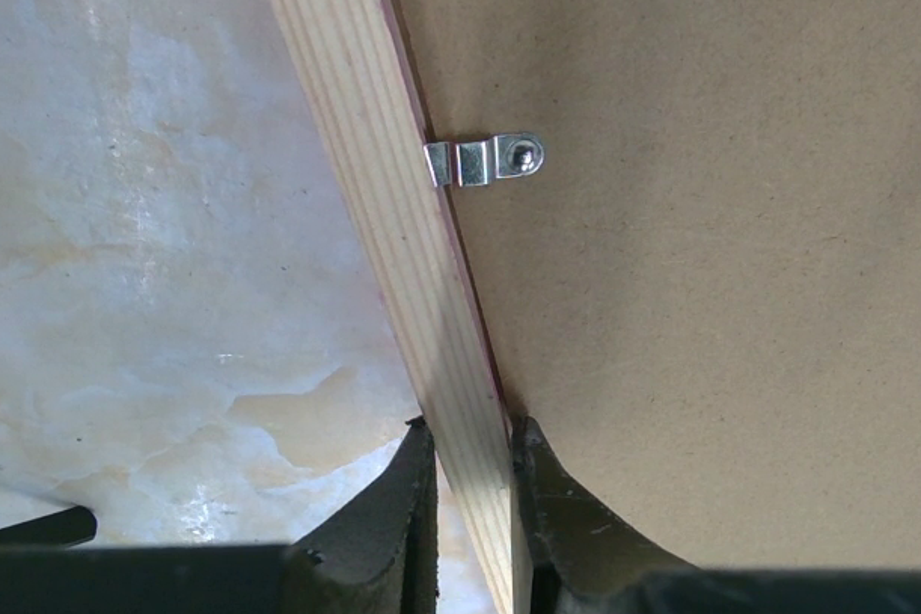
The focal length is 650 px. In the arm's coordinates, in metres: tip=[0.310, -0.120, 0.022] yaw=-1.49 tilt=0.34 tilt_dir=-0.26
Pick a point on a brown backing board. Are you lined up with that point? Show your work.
Brown backing board: at (790, 260)
Spot straight below the gripper: (479, 431)
Error right in the picture ≈ 0.067 m
Error up in the picture ≈ 0.039 m
Picture right, in the arm's axes = (cos(yaw), sin(yaw)) = (cos(-1.49), sin(-1.49)) = (0.081, -0.997)
Picture up, in the arm's axes = (-sin(yaw), cos(yaw)) = (0.997, 0.081)
Move = error right × picture right + error up × picture up = 0.067 × (0.081, -0.997) + 0.039 × (0.997, 0.081) = (0.044, -0.064) m
Target = tip + move = (0.310, -0.120) + (0.044, -0.064) = (0.354, -0.184) m
Length of the move = √(0.044² + (-0.064)²) = 0.078 m
Lined up (within 0.02 m)? 0.078 ≥ 0.02, so no
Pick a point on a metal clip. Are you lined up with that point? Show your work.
Metal clip: at (502, 157)
Spot straight below the gripper: (479, 431)
Error right in the picture ≈ 0.004 m
Error up in the picture ≈ 0.062 m
Picture right, in the arm's axes = (cos(yaw), sin(yaw)) = (cos(-1.49), sin(-1.49)) = (0.081, -0.997)
Picture up, in the arm's axes = (-sin(yaw), cos(yaw)) = (0.997, 0.081)
Move = error right × picture right + error up × picture up = 0.004 × (0.081, -0.997) + 0.062 × (0.997, 0.081) = (0.062, 0.001) m
Target = tip + move = (0.310, -0.120) + (0.062, 0.001) = (0.372, -0.119) m
Length of the move = √(0.062² + 0.001²) = 0.062 m
Lined up (within 0.02 m)? 0.062 ≥ 0.02, so no
